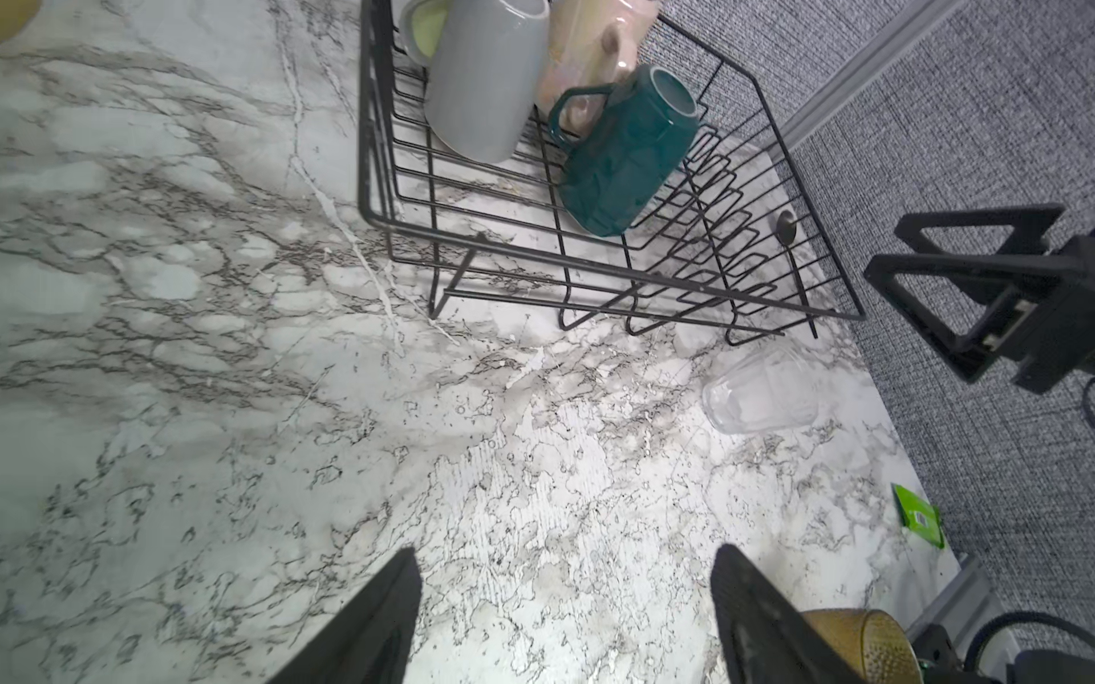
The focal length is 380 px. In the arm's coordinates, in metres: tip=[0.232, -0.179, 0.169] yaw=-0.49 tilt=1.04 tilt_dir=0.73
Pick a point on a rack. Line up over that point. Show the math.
Rack: at (477, 222)
Spot straight below the gripper: (419, 561)
Offset right in the picture ≈ 0.008 m
Offset up in the picture ≈ 0.239 m
Picture right, in the arm's axes = (cos(yaw), sin(yaw)) = (cos(-0.49), sin(-0.49)) = (0.882, -0.471)
Picture up, in the arm's axes = (-sin(yaw), cos(yaw)) = (0.471, 0.882)
Move = offset right × picture right + offset up × picture up = 0.008 × (0.882, -0.471) + 0.239 × (0.471, 0.882) = (0.120, 0.207) m
New position = tip + move = (0.232, -0.179) + (0.120, 0.207) = (0.352, 0.028) m
Length of the move = √(0.120² + 0.207²) = 0.239 m
Lined up before the move (within 0.02 m)? 0.239 ≥ 0.02, so no
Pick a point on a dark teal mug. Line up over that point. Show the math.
Dark teal mug: at (617, 167)
Spot straight below the gripper: (419, 561)
Offset right in the picture ≈ 0.092 m
Offset up in the picture ≈ 0.260 m
Picture right, in the arm's axes = (cos(yaw), sin(yaw)) = (cos(-0.49), sin(-0.49)) = (0.882, -0.471)
Picture up, in the arm's axes = (-sin(yaw), cos(yaw)) = (0.471, 0.882)
Move = offset right × picture right + offset up × picture up = 0.092 × (0.882, -0.471) + 0.260 × (0.471, 0.882) = (0.204, 0.186) m
New position = tip + move = (0.232, -0.179) + (0.204, 0.186) = (0.436, 0.007) m
Length of the move = √(0.204² + 0.186²) = 0.276 m
Lined up before the move (within 0.02 m)? 0.276 ≥ 0.02, so no
